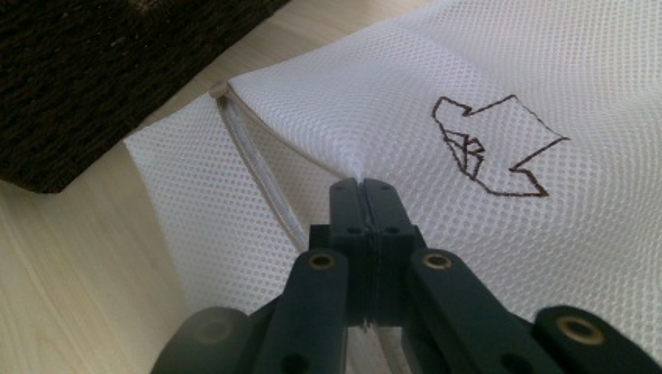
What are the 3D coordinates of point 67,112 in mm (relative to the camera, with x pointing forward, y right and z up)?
(241, -188, 53)

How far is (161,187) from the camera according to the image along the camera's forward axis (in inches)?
7.26

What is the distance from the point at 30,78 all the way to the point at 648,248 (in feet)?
1.146

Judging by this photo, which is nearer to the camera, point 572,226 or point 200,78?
point 572,226

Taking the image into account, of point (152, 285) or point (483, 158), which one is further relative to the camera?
point (152, 285)

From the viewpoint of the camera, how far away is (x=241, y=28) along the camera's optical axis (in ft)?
0.968

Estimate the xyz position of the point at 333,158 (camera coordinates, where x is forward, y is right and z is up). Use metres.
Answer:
(0.164, 0.001, 0.014)

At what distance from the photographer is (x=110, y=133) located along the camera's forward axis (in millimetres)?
267

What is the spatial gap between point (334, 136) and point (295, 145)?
0.076ft

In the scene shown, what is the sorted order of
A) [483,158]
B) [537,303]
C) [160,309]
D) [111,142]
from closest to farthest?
[537,303] → [483,158] → [160,309] → [111,142]

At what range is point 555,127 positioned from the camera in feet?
0.612

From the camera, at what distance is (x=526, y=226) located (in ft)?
0.498

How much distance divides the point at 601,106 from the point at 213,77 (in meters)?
0.274

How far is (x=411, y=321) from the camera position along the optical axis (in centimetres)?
7.3

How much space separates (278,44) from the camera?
286 millimetres

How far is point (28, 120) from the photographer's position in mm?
227

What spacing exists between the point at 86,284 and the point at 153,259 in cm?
5.0
